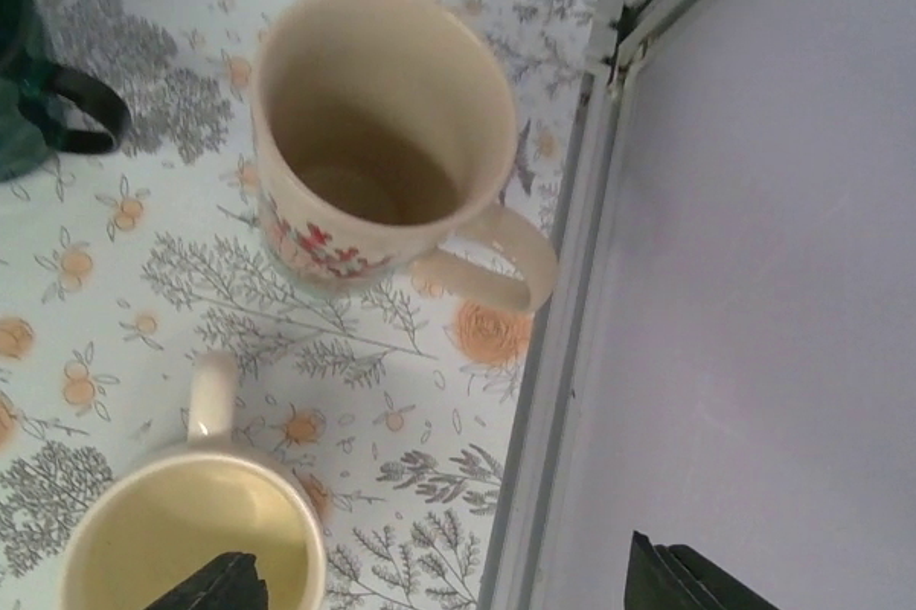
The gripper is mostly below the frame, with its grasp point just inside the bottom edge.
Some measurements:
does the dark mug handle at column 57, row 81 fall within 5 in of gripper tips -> No.
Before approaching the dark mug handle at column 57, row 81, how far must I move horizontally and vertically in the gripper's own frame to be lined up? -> Left 6.2 in; up 2.3 in.
